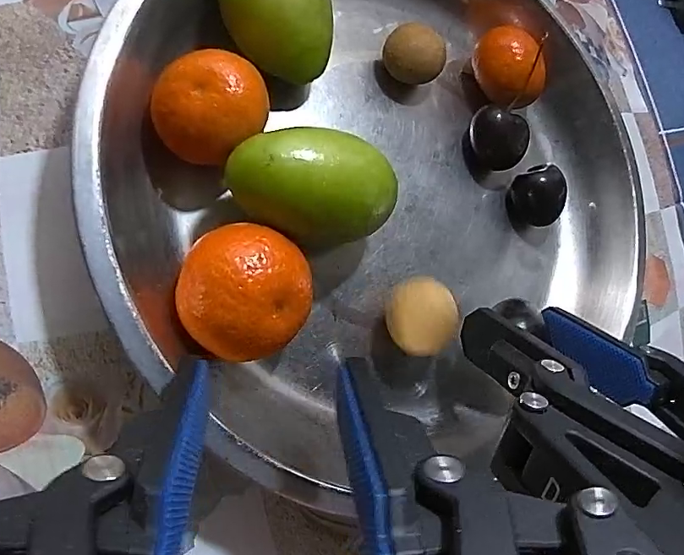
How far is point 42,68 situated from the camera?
14.8cm

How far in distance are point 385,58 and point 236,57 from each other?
0.237ft

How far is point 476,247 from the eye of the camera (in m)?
0.213

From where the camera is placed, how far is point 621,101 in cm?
27.6

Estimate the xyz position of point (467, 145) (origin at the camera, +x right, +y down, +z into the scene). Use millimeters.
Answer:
(56, -56, 218)

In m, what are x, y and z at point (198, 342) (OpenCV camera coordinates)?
(-0.040, 0.019, 0.142)

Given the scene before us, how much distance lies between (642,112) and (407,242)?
21.2 cm

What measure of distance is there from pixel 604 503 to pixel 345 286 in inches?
4.97

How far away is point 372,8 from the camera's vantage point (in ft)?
0.672

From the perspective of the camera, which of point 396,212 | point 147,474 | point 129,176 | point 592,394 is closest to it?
point 147,474

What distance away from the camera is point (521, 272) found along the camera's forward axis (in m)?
0.221

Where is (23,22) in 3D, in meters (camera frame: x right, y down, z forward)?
(-0.113, -0.092, 0.144)

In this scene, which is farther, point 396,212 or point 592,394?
point 396,212

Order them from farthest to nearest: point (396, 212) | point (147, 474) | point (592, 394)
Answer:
point (396, 212)
point (592, 394)
point (147, 474)

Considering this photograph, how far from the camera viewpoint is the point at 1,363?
0.442ft

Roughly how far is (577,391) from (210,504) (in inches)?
4.65

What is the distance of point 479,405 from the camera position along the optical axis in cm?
20.2

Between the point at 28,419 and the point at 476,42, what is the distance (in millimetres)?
242

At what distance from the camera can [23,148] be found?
5.66 inches

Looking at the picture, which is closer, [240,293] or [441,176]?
[240,293]

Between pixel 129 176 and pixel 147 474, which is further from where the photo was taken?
pixel 129 176

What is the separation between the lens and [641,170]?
10.77 inches

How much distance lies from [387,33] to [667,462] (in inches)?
7.56
